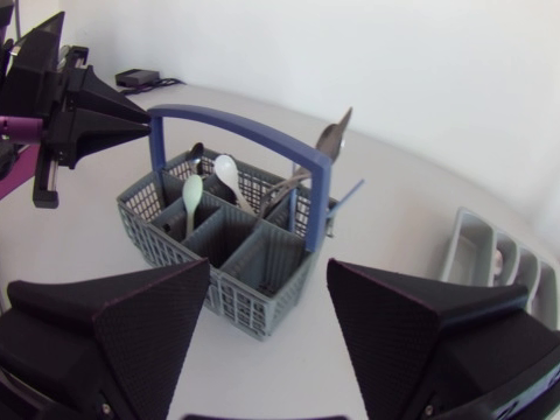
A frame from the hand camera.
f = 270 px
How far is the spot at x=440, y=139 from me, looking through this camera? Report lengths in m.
Approximately 0.604 m.

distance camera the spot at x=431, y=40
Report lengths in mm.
Approximately 471 mm.

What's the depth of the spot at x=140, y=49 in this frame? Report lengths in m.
Approximately 1.019 m.

